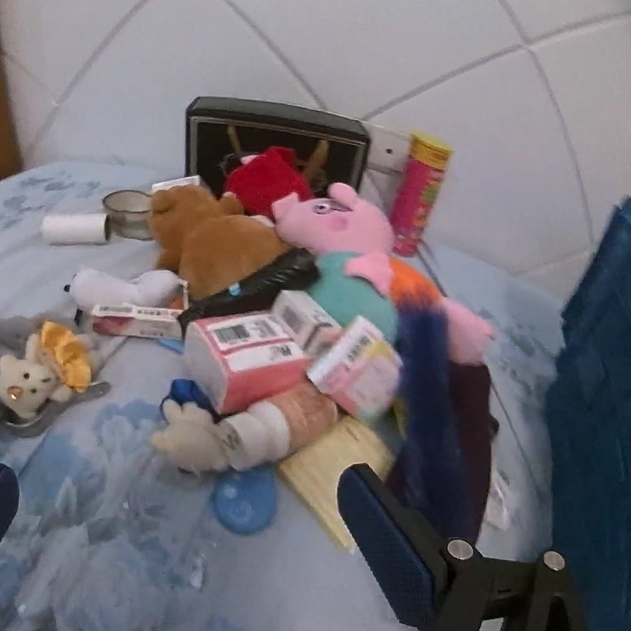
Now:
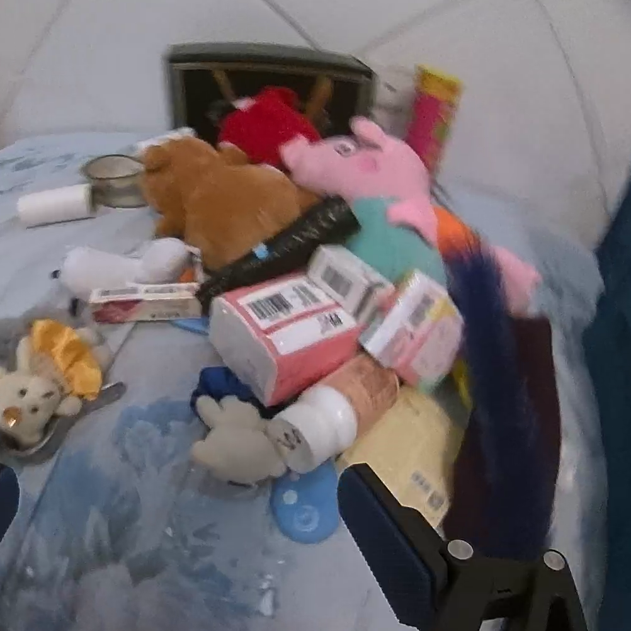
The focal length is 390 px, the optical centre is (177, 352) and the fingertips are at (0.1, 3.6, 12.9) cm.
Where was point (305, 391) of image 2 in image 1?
[251, 404]
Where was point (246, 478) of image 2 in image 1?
[191, 466]
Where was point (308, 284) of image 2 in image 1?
[269, 320]
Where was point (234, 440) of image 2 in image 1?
[186, 434]
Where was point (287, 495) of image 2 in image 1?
[228, 490]
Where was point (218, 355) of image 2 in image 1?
[188, 370]
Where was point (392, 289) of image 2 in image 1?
[339, 329]
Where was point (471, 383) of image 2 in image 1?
[407, 418]
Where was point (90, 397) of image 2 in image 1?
[80, 389]
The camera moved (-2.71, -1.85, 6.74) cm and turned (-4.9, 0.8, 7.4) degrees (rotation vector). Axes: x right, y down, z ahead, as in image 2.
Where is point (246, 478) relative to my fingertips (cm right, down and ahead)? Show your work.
In image 1: (191, 466)
Lens distortion: small
Without the rotation = (191, 466) rotated by (4.9, -0.8, -7.4) degrees = (197, 428)
Shift in y = 428 - 478 = -50 px
Pixels from centre = 428 - 352 = 76 px
Depth = (focal length * move down - pixels from centre * move ahead) / shift = (390 * (-1.85) - 76 * 6.74) / (-50) = (-721.5 - 512.24) / (-50) = -1233.74 / (-50) = 24.7 cm
Right of the camera ~ 4.6 cm
Down from the camera ~ 8.4 cm
From the fingertips = (right, down, depth) - fingertips = (4.6, 8.4, 24.7) - (0.1, 3.6, 12.9) = (4.5, 4.8, 11.8) cm
Between the fingers? no
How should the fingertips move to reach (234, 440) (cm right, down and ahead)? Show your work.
In image 1: (186, 434)
Lens distortion: small
Without the rotation = (186, 434) rotated by (4.9, -0.8, -7.4) degrees = (189, 398)
Shift in x = 189 - 234 = -45 px
Pixels from centre = 189 - 177 = 12 px
Depth = (focal length * move right - pixels from centre * move ahead) / shift = (390 * (-2.71) - 12 * 6.74) / (-45) = (-1056.9 - 80.88) / (-45) = -1137.78 / (-45) = 25.3 cm
Right of the camera = (x - centre x) * depth / focal length = (234 - 177) * 25.3 / 390 = 3.7 cm
Down from the camera = (y - centre y) * depth / focal length = (440 - 352) * 25.3 / 390 = 5.7 cm
From the fingertips = (right, down, depth) - fingertips = (3.7, 5.7, 25.3) - (0.1, 3.6, 12.9) = (3.6, 2.1, 12.4) cm
Between the fingers? no
